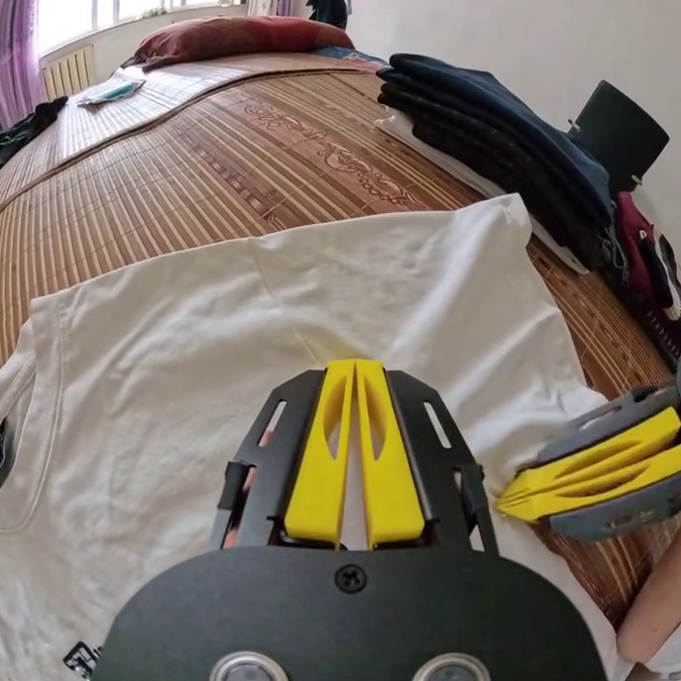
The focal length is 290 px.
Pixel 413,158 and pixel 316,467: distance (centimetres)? Around 43 cm, point to point.
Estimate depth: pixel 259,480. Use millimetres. It's roughly 71 mm from the lens.
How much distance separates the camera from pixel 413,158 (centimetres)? It's about 36 cm away.
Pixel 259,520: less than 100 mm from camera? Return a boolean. true
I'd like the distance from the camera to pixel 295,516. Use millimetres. 63 mm from the camera.
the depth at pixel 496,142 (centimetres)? Pixel 496,142 sits about 29 cm away.
